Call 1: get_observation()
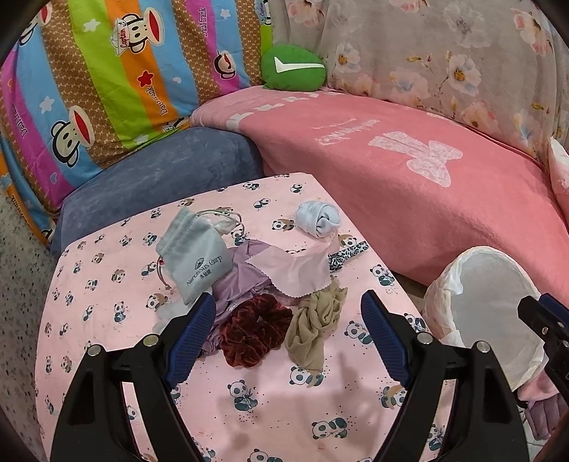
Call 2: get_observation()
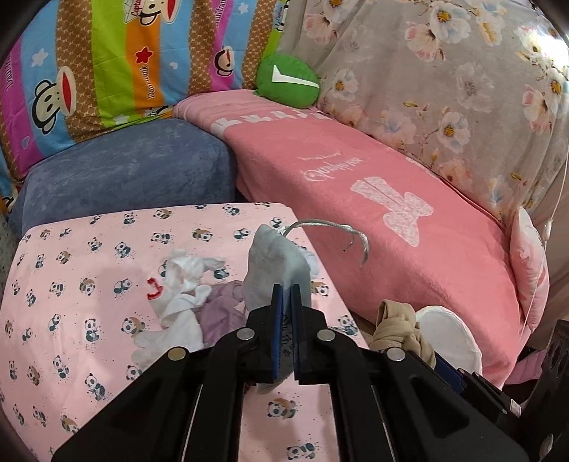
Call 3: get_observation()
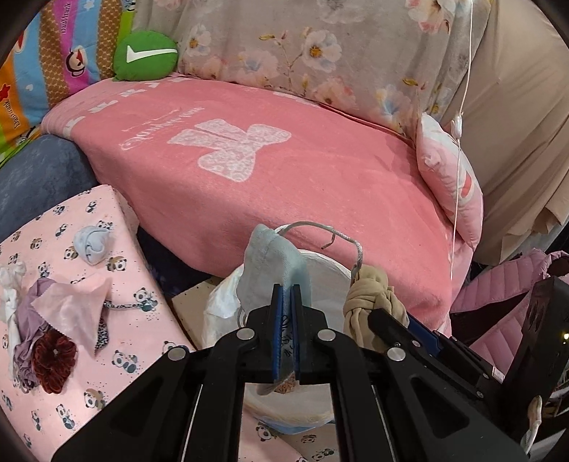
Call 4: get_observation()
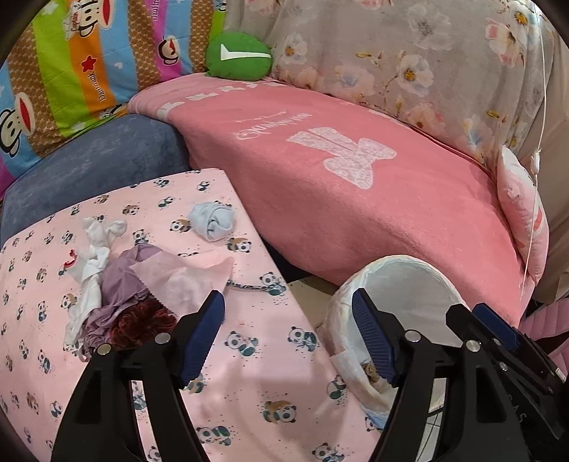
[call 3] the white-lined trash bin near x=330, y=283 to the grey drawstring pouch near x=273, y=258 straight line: 0.238 m
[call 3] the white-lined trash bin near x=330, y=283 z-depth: 0.355 m
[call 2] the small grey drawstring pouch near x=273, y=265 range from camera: 0.140 m
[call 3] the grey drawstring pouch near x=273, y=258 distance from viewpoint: 0.143 m
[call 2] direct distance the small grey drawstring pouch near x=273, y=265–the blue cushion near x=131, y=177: 0.529 m
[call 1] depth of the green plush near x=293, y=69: 0.930 m
